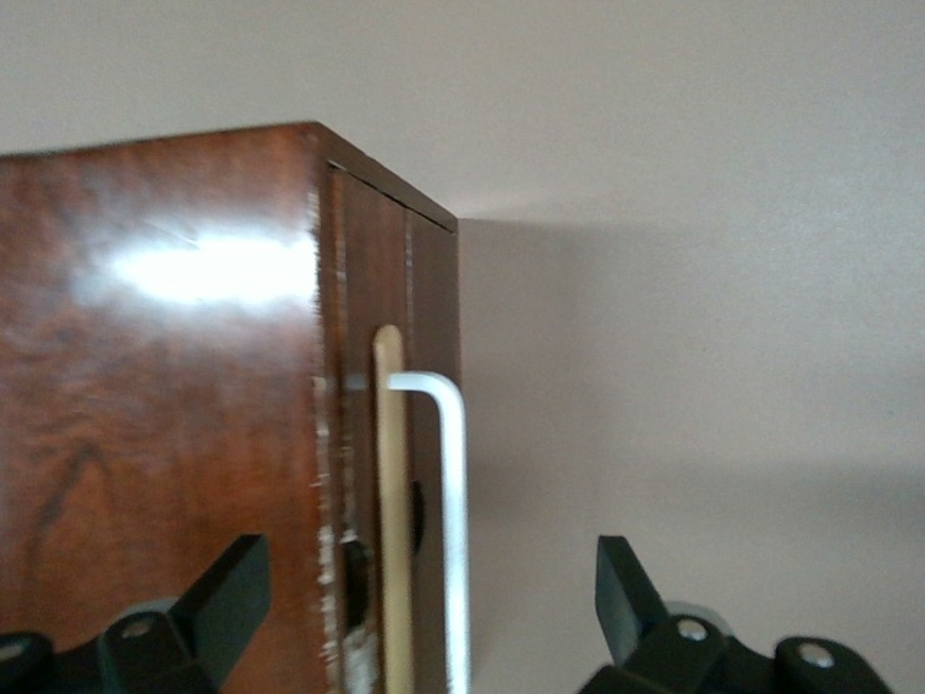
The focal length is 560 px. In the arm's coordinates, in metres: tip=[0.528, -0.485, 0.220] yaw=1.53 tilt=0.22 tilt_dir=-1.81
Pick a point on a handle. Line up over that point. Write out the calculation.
Handle: pixel (438, 386)
Going straight down, the gripper lands at: (526, 427)
Gap right in the image ≈ -0.018 m
Gap up in the image ≈ 0.045 m
Image right, in the arm's axes = (cos(yaw), sin(yaw)) = (cos(1.53), sin(1.53)) = (0.041, 0.999)
Image up, in the arm's axes = (-sin(yaw), cos(yaw)) = (-0.999, 0.041)
Move = gap right × image right + gap up × image up = -0.018 × (0.041, 0.999) + 0.045 × (-0.999, 0.041) = (-0.046, -0.016) m
Goal = tip + move = (0.528, -0.485) + (-0.046, -0.016) = (0.482, -0.501) m
Length of the move = √((-0.046)² + (-0.016)²) = 0.049 m
Lined up before the move (within 0.02 m)? 0.049 ≥ 0.02, so no
